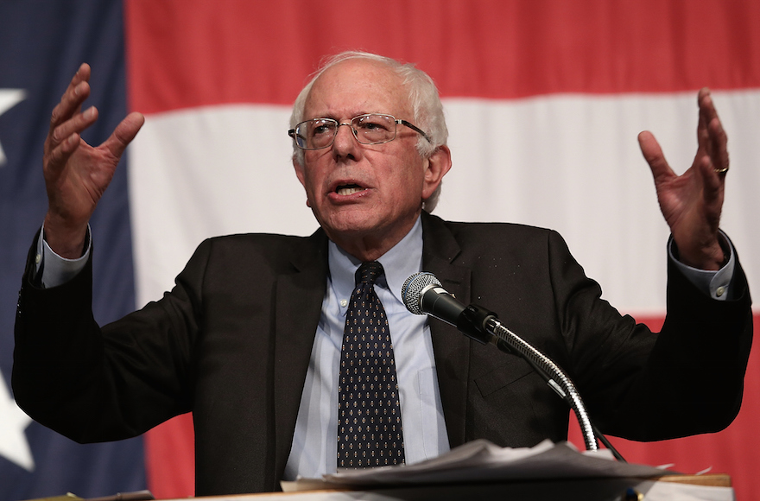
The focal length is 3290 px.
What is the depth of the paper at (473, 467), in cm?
298.4
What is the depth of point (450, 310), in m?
3.577
